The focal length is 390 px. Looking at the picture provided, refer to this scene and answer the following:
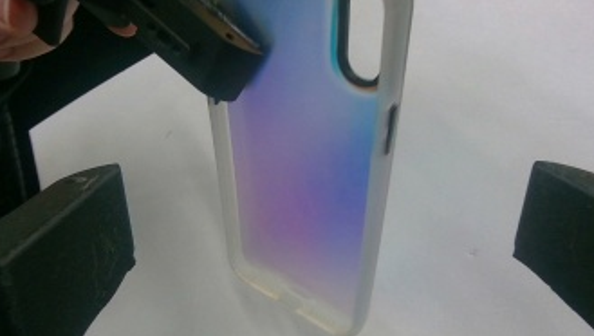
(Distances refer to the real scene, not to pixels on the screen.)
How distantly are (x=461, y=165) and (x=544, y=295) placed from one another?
0.093 metres

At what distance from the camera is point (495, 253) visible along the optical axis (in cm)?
21.7

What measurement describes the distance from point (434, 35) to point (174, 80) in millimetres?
266

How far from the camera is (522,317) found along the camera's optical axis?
19.3cm

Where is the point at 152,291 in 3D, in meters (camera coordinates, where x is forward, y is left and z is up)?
(0.267, 0.100, -0.086)

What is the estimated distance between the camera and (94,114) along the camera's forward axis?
434 mm

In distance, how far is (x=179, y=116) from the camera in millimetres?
384

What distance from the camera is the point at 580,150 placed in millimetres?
240

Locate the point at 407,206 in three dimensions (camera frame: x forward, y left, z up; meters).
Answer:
(0.251, -0.071, -0.025)

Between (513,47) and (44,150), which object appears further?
(44,150)

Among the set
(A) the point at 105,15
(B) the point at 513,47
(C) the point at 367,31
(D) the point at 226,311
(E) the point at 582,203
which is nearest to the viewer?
(E) the point at 582,203

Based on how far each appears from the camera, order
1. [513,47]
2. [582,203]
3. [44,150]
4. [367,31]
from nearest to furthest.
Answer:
[582,203]
[513,47]
[367,31]
[44,150]

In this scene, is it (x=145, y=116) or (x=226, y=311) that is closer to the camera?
(x=226, y=311)

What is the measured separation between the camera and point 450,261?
22.1 centimetres

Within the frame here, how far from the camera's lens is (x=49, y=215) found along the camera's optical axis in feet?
0.208

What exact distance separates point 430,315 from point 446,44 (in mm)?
232

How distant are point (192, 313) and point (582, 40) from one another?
13.43 inches

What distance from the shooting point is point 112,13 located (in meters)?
0.124

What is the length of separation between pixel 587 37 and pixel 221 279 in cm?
32.0

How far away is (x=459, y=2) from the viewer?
368mm

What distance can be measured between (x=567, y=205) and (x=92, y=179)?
9.3 centimetres

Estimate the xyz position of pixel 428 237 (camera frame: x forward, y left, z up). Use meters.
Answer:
(0.234, -0.079, -0.042)
